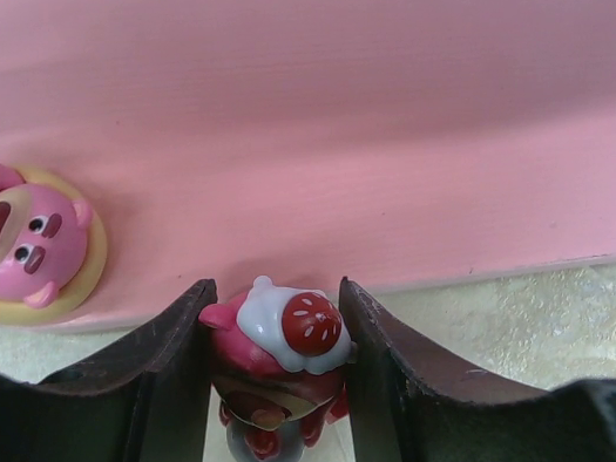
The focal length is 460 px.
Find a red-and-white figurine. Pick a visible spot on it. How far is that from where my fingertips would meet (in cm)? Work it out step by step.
Where the fingertips would meet: pixel (278, 291), depth ≈ 14.9 cm
Red-and-white figurine: pixel (291, 328), depth ≈ 10.8 cm
Forward = object depth - fingertip depth = 10.8 - 14.9 = -4.1 cm
Right of the fingertips ≈ 0.3 cm
Down from the fingertips ≈ 0.4 cm
Distance = √(forward² + right² + down²) = √((-4.1)² + 0.3² + 0.4²) = 4.1 cm
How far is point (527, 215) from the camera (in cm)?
18.0
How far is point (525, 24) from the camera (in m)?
0.210
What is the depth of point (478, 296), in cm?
19.8
